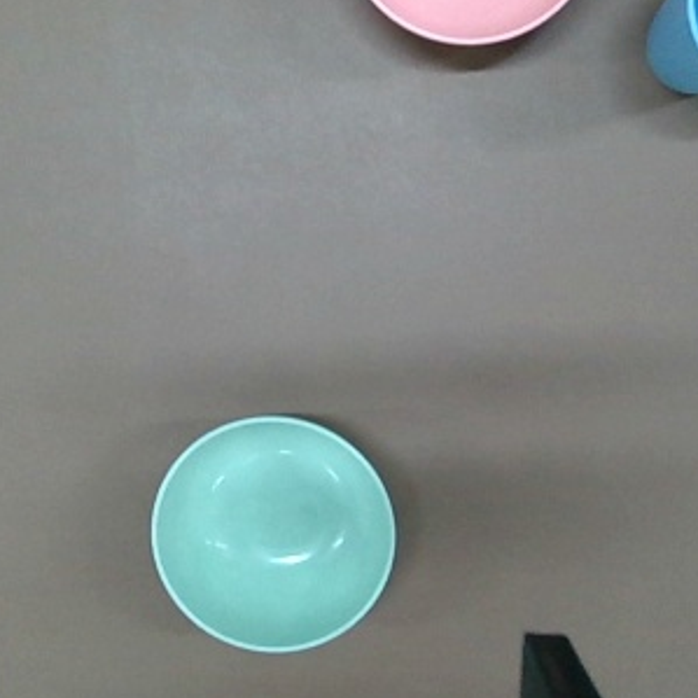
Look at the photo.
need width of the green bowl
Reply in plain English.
Around 13.8 cm across.
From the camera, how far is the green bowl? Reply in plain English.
Approximately 54.4 cm.
